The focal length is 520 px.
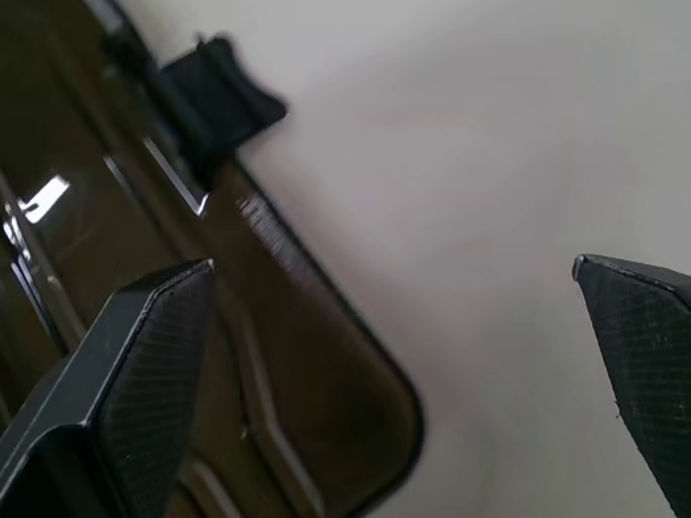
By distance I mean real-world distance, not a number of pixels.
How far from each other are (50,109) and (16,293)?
53 millimetres

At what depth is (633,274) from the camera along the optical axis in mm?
84

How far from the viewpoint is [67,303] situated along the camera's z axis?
121 millimetres

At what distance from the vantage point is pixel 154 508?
0.222 feet

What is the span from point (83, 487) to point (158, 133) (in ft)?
0.325

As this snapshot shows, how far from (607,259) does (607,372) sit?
0.020 metres

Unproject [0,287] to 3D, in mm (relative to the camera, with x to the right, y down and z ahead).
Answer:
(-86, 7, 123)

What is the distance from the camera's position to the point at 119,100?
0.456 feet

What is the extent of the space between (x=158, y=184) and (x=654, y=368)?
0.369 ft

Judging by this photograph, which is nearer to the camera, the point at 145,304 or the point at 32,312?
the point at 145,304

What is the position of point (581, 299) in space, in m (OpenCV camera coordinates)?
(0.042, 0.007, 0.096)

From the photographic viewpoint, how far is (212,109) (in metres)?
0.131

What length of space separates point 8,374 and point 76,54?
91 millimetres

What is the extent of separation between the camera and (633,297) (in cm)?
8.5

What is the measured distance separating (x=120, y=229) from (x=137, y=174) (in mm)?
16

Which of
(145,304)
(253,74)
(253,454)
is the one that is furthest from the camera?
(253,74)

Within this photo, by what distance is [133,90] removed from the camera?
13.9 centimetres

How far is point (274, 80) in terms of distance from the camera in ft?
0.445

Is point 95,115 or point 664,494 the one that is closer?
point 664,494

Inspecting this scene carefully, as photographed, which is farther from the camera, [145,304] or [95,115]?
[95,115]

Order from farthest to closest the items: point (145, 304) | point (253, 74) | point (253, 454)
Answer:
point (253, 74) > point (253, 454) > point (145, 304)

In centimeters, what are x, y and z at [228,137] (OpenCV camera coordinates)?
(-2.9, -3.0, 12.8)

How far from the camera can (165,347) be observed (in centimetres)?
7.4
